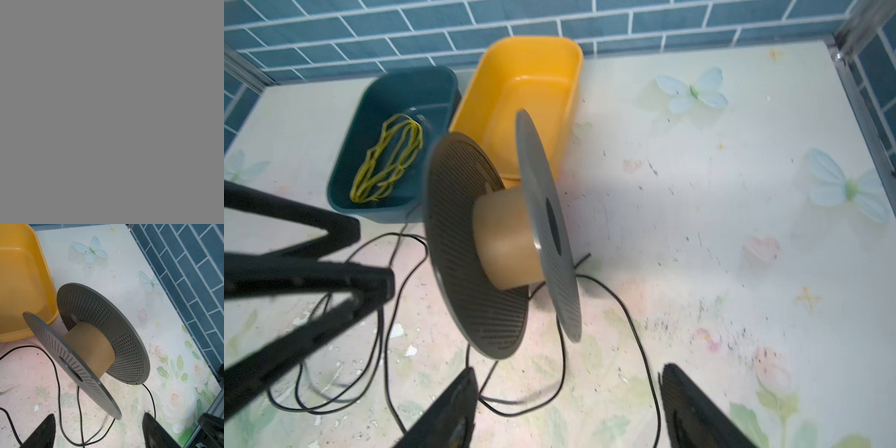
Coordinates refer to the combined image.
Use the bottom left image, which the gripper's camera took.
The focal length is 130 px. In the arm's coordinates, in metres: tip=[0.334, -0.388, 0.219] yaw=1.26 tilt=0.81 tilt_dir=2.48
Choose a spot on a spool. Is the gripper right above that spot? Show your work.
Spool: pixel (90, 350)
Spot straight below the gripper: (65, 396)
Gap right in the picture ≈ 0.013 m
Gap up in the picture ≈ 0.066 m
Picture right, in the arm's axes = (cos(yaw), sin(yaw)) = (cos(1.26), sin(1.26)) = (0.306, 0.952)
Picture up, in the arm's axes = (-sin(yaw), cos(yaw)) = (-0.952, 0.306)
Move = gap right × picture right + gap up × picture up = 0.013 × (0.306, 0.952) + 0.066 × (-0.952, 0.306) = (-0.059, 0.033) m
Goal = tip + move = (0.334, -0.388) + (-0.059, 0.033) = (0.275, -0.355) m
Distance to move = √((-0.059)² + 0.033²) = 0.068 m
Lined up (within 0.02 m)? 0.068 ≥ 0.02, so no
